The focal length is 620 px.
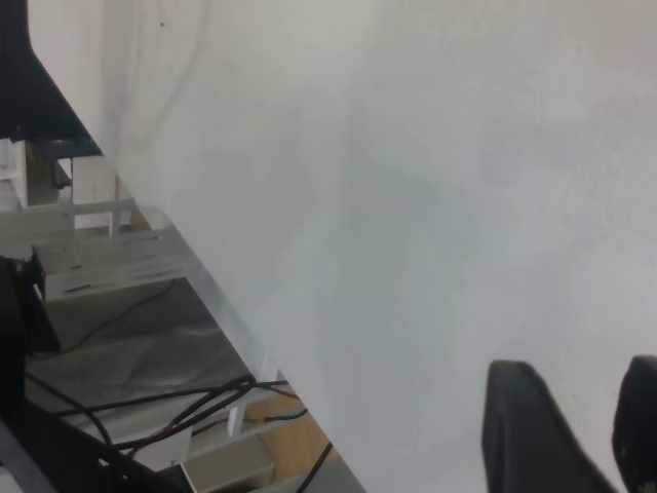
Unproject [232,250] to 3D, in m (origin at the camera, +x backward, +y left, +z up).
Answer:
(-0.394, 0.057, 0.001)

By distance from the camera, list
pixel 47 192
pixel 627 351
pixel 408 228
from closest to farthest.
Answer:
pixel 627 351
pixel 408 228
pixel 47 192

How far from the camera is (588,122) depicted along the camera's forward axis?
7.44 inches

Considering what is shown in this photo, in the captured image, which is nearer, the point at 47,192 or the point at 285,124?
the point at 285,124

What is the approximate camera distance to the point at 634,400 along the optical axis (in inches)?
4.74

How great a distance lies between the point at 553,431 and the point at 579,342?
117 mm

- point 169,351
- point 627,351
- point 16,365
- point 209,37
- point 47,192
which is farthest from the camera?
point 47,192

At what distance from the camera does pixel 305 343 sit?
1.112 feet

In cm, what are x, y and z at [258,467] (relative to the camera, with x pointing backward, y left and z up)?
(-268.1, 27.6, -92.3)

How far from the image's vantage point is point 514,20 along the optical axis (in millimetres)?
205

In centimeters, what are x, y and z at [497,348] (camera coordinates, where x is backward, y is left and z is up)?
(-23.0, -6.4, -3.6)

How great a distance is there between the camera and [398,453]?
11.28 inches

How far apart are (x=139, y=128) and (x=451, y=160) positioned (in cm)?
32.9

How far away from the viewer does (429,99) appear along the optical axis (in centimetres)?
24.0

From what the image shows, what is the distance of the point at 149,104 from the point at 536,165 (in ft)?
1.122

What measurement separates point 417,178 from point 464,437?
105 mm

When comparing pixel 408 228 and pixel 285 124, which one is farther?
pixel 285 124

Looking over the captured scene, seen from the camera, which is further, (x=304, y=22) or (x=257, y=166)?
(x=257, y=166)

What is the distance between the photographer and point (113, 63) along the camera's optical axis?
51.9cm

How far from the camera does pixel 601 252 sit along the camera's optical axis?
19.2 cm

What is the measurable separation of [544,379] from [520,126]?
86 mm

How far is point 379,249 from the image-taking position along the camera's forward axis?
0.277 m

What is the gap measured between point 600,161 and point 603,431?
0.085m
